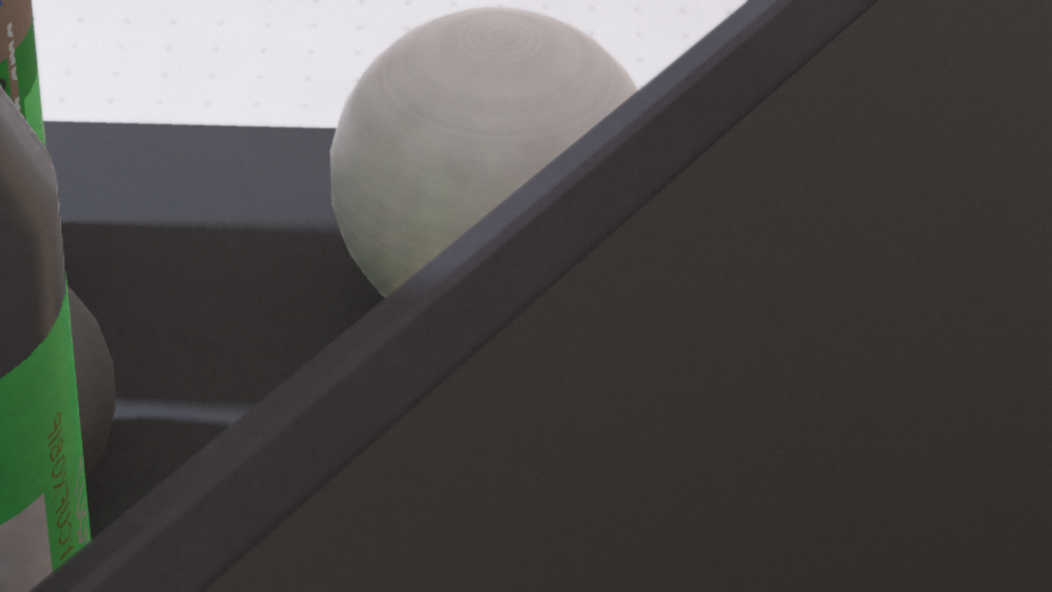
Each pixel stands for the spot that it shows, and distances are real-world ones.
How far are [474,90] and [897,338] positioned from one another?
0.661ft

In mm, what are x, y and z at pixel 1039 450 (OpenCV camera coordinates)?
(75, 22, 394)

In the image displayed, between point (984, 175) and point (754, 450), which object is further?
point (984, 175)

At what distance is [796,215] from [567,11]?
154.5 centimetres

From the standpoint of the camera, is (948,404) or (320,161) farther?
(320,161)

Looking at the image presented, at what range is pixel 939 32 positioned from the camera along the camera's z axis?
0.379 m

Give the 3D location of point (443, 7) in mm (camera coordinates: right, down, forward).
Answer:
(-58, -201, 1885)

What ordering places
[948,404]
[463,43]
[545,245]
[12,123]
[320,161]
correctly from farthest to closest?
[320,161], [463,43], [12,123], [948,404], [545,245]

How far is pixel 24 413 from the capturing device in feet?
1.367

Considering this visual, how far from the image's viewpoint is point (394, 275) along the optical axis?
56.8cm

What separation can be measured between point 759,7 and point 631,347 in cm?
5.4

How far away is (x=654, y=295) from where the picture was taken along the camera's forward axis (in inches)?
13.02

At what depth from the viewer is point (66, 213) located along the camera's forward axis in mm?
630

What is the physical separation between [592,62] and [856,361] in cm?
21.6

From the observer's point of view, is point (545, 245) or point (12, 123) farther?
point (12, 123)

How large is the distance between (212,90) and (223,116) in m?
0.032

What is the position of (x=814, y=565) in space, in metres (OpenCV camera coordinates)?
(0.038, 0.035, 0.353)

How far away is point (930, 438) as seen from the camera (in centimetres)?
37.3

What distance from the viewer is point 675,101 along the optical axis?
336 millimetres

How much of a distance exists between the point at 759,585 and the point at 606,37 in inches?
60.40

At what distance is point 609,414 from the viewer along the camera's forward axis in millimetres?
324

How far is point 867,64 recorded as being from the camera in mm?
366

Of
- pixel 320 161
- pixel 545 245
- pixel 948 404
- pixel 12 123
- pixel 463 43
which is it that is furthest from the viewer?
pixel 320 161
